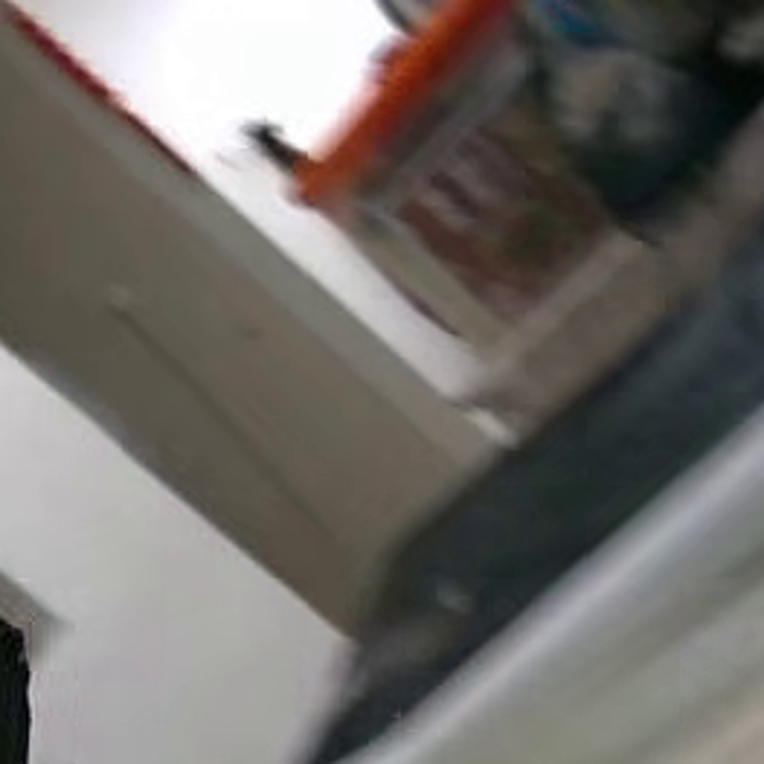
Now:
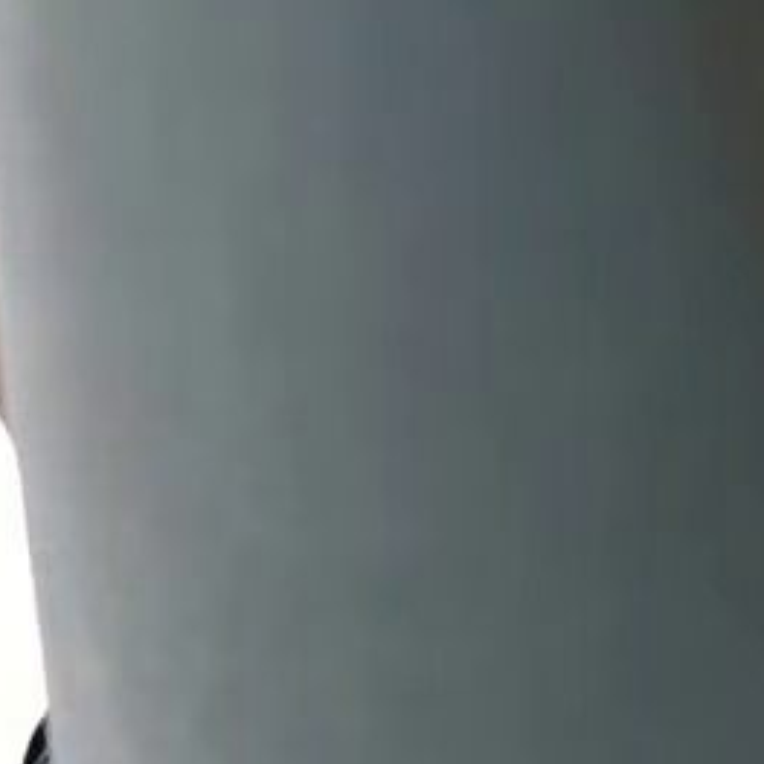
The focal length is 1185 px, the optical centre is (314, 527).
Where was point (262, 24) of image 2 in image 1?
out of view
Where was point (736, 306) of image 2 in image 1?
out of view
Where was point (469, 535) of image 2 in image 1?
out of view
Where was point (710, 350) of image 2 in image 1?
out of view
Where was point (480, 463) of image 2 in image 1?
out of view
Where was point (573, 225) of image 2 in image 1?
out of view
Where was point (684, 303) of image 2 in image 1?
out of view
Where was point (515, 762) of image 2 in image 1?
out of view
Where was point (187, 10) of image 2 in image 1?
out of view
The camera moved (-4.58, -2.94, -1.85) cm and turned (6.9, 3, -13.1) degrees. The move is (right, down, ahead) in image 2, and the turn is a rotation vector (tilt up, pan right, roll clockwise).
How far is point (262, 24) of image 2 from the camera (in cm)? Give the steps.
Match in image 1: out of view, so can't triangulate
Depth ≈ 4.8 cm
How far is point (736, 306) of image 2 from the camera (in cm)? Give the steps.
Match in image 1: out of view, so can't triangulate
Depth ≈ 4.7 cm
